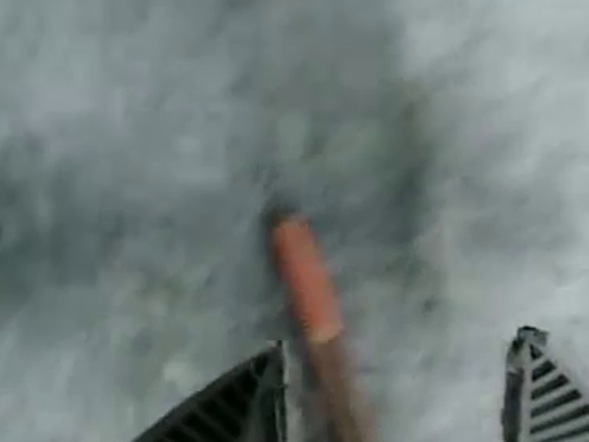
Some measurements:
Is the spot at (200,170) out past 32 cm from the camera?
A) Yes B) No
B) No
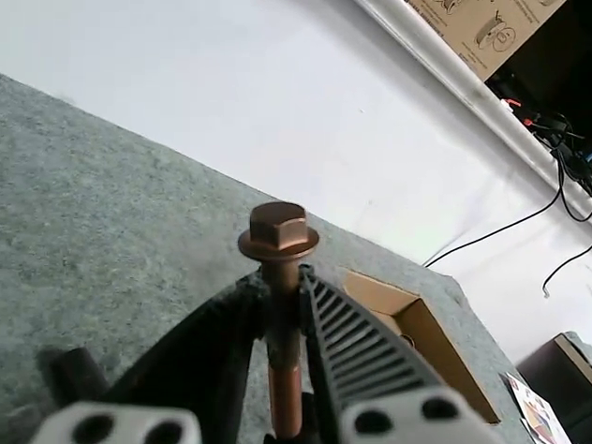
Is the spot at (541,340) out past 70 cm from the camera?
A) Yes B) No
A) Yes
